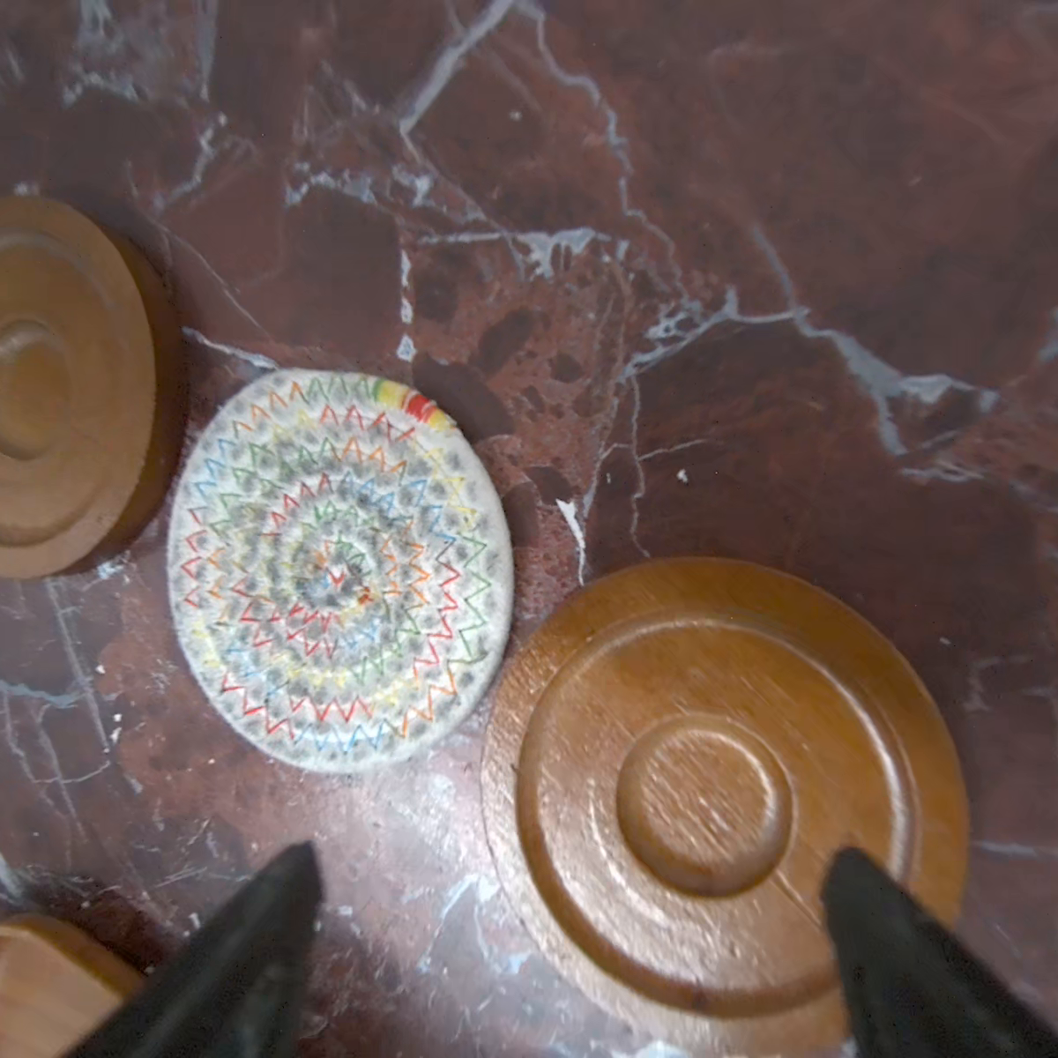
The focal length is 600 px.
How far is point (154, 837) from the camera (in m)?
0.190
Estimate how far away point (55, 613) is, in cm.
19.7
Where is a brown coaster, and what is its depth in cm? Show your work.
Location: (718, 736)
Endpoints: (562, 970), (878, 634)
Apparent size = √((878 - 562)² + (970 - 634)²) = 461 px
True size ≈ 10.8 cm
Distance from the camera = focal length × true size / apparent size = 600 × 10.8 / 461 = 14.1 cm
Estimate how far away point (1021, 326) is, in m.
0.129
